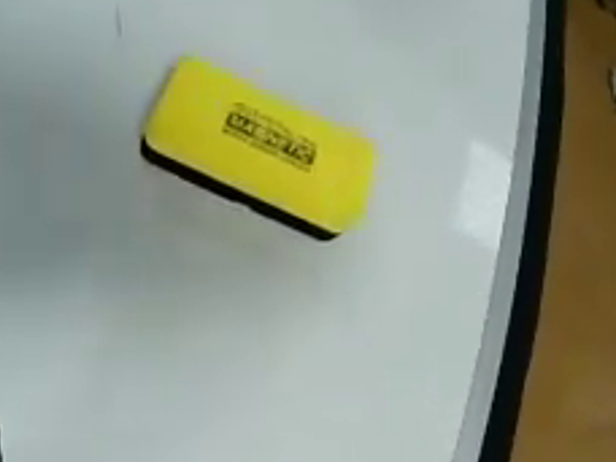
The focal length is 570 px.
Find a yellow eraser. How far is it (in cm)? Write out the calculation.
Position in the image: (220, 133)
Edge pixels: (159, 103), (367, 200)
Apparent size = sqrt((367 - 159)**2 + (200 - 103)**2) = 230 px
Physical size ~ 10.8 cm
Depth = focal length * physical size / apparent size = 570 * 10.8 / 230 = 26.8 cm
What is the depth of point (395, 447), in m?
0.264
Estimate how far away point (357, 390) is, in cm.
26.8
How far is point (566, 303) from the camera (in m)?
1.431
